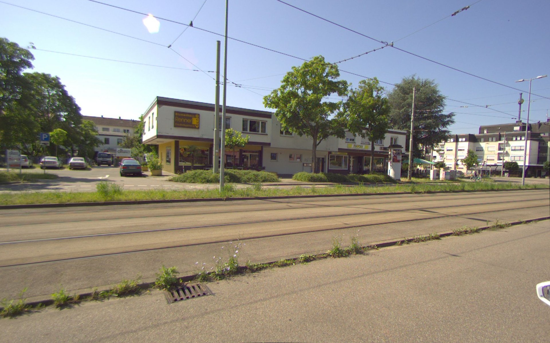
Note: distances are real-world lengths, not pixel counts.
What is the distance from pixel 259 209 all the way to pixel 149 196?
403 centimetres

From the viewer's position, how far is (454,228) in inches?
284

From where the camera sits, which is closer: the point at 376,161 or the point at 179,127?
the point at 179,127

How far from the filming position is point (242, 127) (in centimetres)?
3095

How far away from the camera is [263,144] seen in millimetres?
33202

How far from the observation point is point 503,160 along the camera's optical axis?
3107 inches

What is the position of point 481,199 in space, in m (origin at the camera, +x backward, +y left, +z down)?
(-14.69, -10.63, 1.28)

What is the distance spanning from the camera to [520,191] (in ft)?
68.8

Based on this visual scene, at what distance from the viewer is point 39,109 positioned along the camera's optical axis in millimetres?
40275

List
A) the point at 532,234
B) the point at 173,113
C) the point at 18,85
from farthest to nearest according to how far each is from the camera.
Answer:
the point at 173,113
the point at 18,85
the point at 532,234

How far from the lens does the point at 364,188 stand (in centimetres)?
1598

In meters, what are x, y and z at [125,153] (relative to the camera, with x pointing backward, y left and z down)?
(-45.12, 24.26, -3.03)

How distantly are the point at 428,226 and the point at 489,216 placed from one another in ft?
12.0

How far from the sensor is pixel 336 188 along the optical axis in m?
14.9

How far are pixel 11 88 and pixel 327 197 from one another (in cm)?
2330

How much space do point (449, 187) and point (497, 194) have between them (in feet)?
8.91

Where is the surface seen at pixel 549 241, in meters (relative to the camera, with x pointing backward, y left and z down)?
(-6.38, -6.17, 1.49)

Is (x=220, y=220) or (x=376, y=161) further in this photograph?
(x=376, y=161)

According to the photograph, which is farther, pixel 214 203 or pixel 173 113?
pixel 173 113

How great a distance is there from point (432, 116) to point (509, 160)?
45.0m

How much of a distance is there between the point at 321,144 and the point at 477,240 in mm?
29884

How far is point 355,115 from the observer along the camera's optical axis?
102 feet

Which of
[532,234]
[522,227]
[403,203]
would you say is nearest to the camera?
[532,234]
